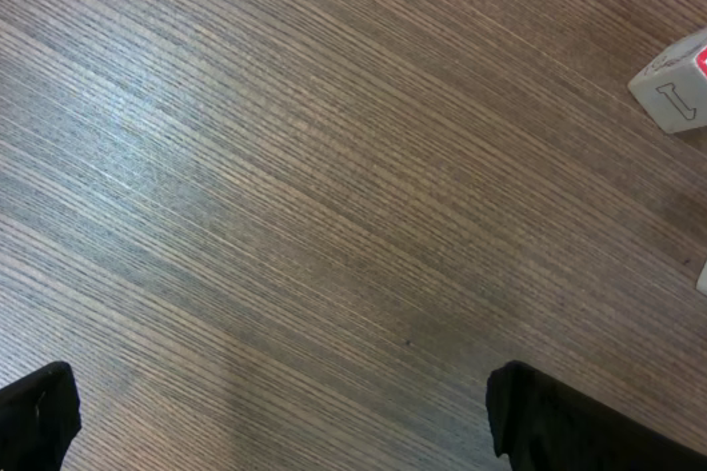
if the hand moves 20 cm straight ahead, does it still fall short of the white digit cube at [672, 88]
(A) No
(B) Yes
(A) No
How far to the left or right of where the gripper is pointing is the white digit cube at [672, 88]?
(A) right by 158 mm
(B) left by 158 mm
(A) right by 158 mm
